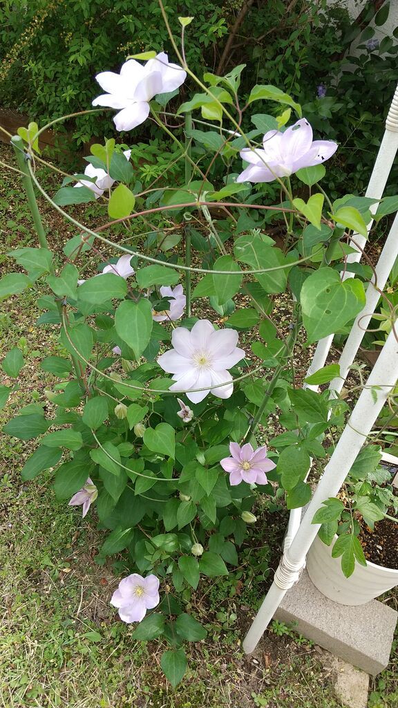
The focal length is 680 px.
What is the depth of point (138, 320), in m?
0.886
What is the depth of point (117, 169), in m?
0.950
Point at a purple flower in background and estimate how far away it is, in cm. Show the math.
Position in the image: (285, 153)
Endpoints: (236, 178), (331, 140)
Apparent size = sqrt((331 - 236)^2 + (178 - 140)^2) = 102 px
True size: about 12.1 cm
Depth = focal length * true size / apparent size = 680 * 12.1 / 102 = 80.7 cm
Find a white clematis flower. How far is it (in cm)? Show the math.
Position in the image: (137, 88)
Endpoints: (92, 105), (177, 64)
Apparent size = sqrt((177 - 92)^2 + (105 - 64)^2) = 94 px
True size: about 11.8 cm
Depth = focal length * true size / apparent size = 680 * 11.8 / 94 = 85.4 cm
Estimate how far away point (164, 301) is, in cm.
119.3
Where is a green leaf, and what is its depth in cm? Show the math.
Position in the image: (329, 302)
Endpoints: (308, 341), (352, 277)
Apparent size = sqrt((352 - 308)^2 + (341 - 277)^2) = 78 px
True size: about 9.2 cm
Depth = focal length * true size / apparent size = 680 * 9.2 / 78 = 80.2 cm
